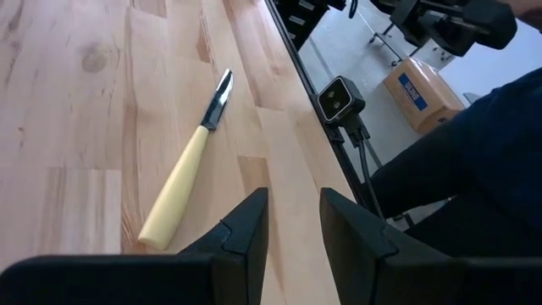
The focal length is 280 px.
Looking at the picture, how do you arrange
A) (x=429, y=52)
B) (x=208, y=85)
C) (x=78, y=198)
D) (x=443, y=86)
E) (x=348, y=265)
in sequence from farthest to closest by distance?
1. (x=429, y=52)
2. (x=443, y=86)
3. (x=208, y=85)
4. (x=78, y=198)
5. (x=348, y=265)

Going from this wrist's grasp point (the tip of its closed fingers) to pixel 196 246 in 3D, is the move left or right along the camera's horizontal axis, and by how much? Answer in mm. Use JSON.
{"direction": "left", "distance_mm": 28}

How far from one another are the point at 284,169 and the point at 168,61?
0.532 ft

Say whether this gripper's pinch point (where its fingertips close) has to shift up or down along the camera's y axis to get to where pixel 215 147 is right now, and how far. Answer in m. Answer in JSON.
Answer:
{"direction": "up", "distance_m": 0.026}

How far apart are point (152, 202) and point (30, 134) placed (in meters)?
0.09

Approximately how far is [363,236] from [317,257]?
0.576ft

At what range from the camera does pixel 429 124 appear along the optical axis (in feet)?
8.04

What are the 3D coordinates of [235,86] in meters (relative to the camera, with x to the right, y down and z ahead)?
(-0.042, -0.077, 0.310)

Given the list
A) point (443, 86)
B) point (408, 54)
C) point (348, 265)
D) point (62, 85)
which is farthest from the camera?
point (408, 54)

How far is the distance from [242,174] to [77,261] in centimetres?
20.6

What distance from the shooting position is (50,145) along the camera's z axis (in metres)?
0.18

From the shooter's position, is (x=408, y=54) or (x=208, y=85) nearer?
(x=208, y=85)

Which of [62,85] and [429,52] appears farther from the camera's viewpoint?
[429,52]

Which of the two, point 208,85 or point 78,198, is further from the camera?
point 208,85

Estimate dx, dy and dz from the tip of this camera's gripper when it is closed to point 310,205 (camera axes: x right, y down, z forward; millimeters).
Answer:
(25, 28, 150)

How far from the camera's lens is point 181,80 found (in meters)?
0.27

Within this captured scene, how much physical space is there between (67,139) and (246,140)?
0.14m

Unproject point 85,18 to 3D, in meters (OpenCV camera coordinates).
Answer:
(-0.177, -0.129, 0.256)

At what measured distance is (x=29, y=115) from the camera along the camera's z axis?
18.1cm

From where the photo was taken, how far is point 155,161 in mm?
207

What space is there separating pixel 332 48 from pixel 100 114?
2.93m

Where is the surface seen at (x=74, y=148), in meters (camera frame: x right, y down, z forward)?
(-0.133, -0.004, 0.183)

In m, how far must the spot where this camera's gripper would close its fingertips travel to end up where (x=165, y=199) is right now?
0.11

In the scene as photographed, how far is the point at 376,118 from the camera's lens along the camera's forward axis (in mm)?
2393

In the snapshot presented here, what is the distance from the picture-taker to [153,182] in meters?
0.20

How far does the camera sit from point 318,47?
2.66 meters

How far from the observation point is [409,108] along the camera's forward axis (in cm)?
256.6
